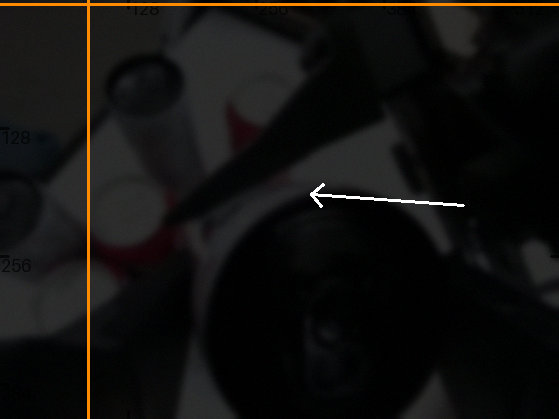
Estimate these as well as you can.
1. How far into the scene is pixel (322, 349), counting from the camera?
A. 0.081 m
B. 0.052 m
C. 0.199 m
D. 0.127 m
A
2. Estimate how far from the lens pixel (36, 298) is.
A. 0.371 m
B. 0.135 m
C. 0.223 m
C
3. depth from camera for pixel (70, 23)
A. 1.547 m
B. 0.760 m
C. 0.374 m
A
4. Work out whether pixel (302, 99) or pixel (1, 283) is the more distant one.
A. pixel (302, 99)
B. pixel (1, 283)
B
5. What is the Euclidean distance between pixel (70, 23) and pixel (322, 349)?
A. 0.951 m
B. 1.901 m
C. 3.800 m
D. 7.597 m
B
